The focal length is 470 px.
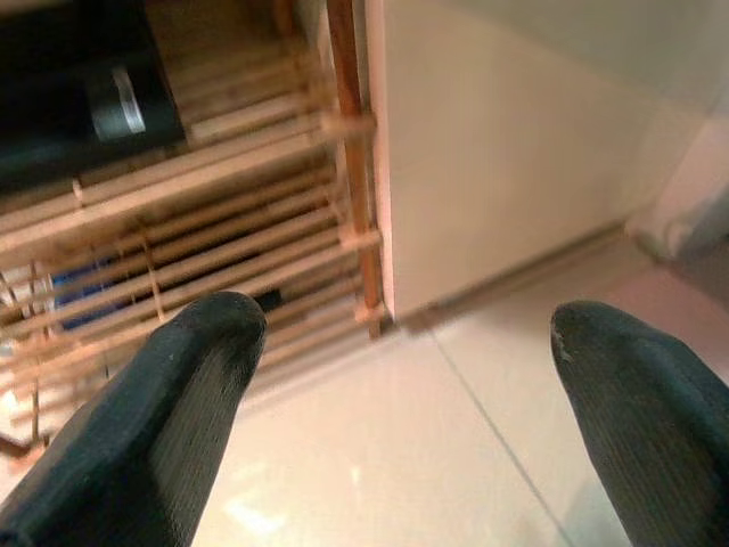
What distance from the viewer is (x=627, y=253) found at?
34.80 inches

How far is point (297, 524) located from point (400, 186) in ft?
1.626

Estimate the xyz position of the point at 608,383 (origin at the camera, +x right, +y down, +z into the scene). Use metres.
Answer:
(0.039, 0.018, 0.077)

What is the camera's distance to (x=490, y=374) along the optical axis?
77.5 centimetres

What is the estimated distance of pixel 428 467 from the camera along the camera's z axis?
0.699 meters

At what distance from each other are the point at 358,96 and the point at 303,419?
1.677 feet

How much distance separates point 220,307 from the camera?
0.085 meters

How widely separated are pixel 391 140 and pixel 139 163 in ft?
0.814

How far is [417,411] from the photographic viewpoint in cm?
74.8

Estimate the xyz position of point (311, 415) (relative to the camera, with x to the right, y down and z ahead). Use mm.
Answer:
(-96, 225, 757)

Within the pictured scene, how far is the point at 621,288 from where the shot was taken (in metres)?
0.845

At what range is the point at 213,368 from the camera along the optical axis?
74mm

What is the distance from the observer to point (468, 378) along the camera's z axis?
772 millimetres

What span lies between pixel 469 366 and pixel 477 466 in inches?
6.29

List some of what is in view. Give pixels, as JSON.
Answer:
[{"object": "cream cabinet panel", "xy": [501, 158]}]

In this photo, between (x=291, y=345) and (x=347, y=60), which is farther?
(x=291, y=345)

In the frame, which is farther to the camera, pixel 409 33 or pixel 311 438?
pixel 311 438

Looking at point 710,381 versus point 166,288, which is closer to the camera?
point 710,381
